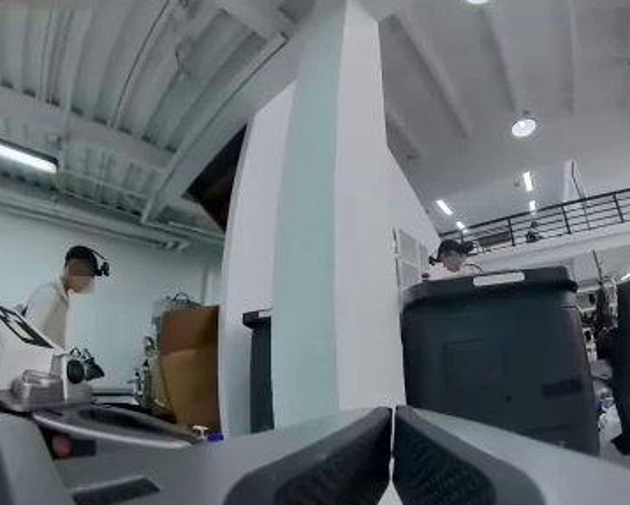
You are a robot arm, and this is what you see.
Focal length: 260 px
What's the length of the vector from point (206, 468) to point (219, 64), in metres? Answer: 2.204 metres
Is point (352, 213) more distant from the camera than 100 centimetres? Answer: nope
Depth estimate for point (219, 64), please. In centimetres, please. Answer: 168.8 centimetres
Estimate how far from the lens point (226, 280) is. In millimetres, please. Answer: 1401 millimetres
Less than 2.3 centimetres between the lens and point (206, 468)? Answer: nope
